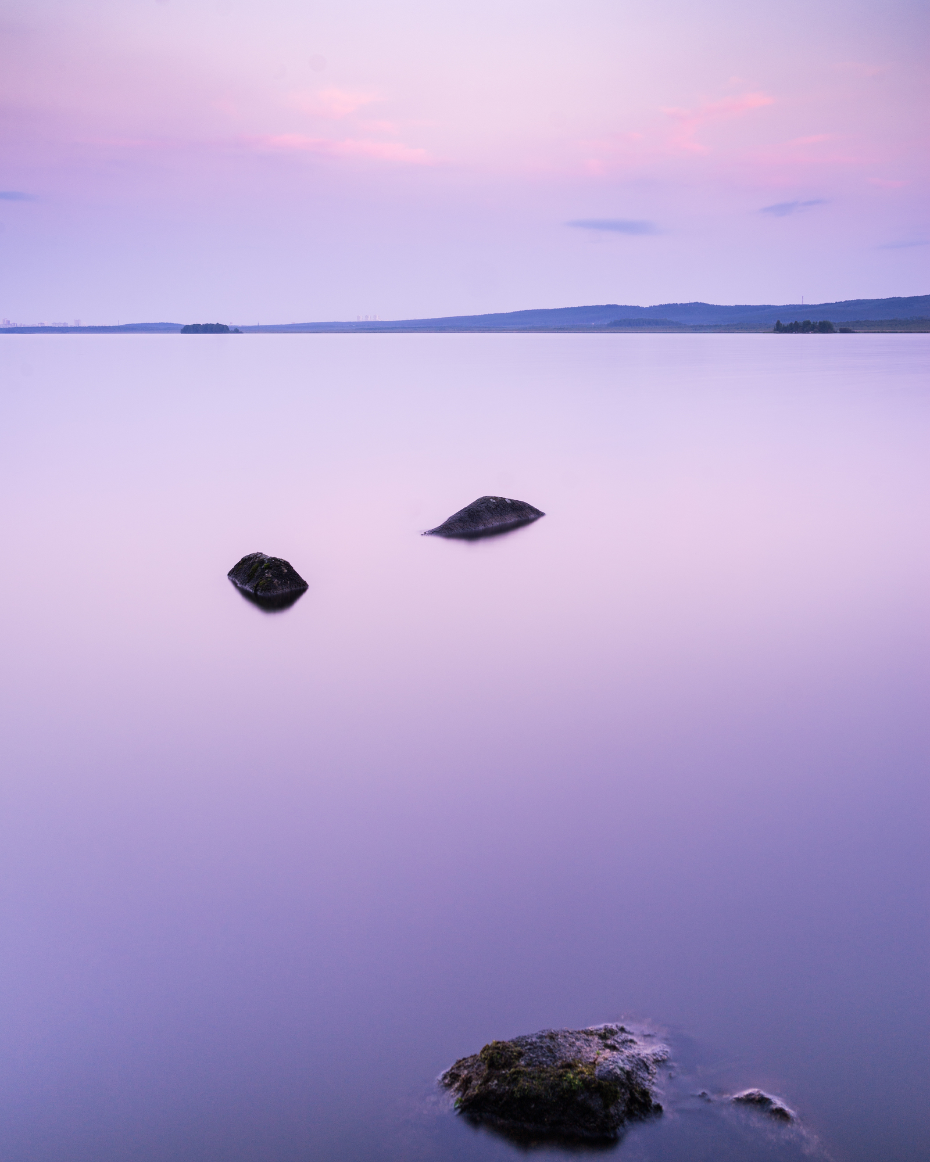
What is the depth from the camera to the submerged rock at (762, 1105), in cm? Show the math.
Opposite edges: (732, 1096), (795, 1119)
True span across the view: about 31.7 cm
Span in pixels = sqrt((795 - 732)^2 + (1119 - 1096)^2) = 67 px
Focal length: about 960 px
Distance = focal length * true span / span in pixels = 960 * 31.7 / 67 = 454.2 cm
